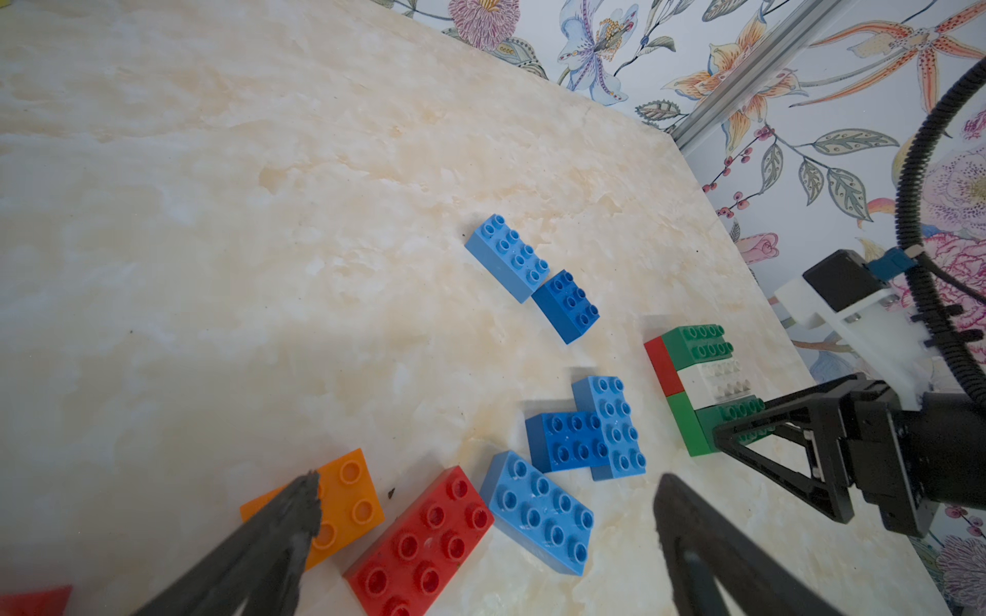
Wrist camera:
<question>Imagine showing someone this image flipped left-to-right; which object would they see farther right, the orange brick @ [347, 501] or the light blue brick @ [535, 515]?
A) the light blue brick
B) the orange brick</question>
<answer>B) the orange brick</answer>
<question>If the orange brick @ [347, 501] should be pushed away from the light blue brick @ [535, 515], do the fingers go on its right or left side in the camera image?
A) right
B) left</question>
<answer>A) right</answer>
